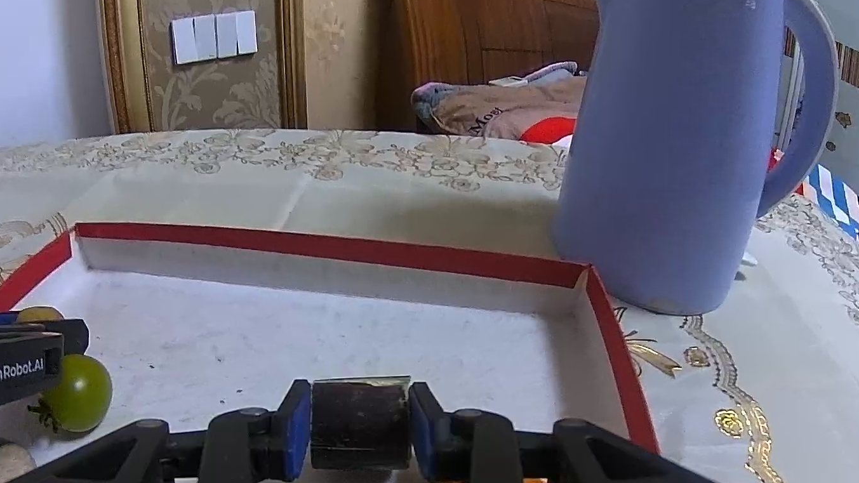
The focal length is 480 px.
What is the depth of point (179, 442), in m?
0.088
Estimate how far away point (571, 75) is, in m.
1.328
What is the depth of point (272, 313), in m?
0.250
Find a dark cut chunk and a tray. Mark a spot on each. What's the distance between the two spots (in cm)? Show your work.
Dark cut chunk: pixel (360, 423), depth ~ 13.0 cm
Tray: pixel (335, 248), depth ~ 25.3 cm
Difference in the image plane ~ 5.8 cm
Depth difference = 25.3 - 13.0 = 12.3 cm
Straight-line distance = sqrt(difference in the image plane**2 + depth difference**2) = sqrt(5.8**2 + 12.3**2) = 13.6 cm
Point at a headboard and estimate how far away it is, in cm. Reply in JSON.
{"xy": [487, 32], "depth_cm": 113.7}
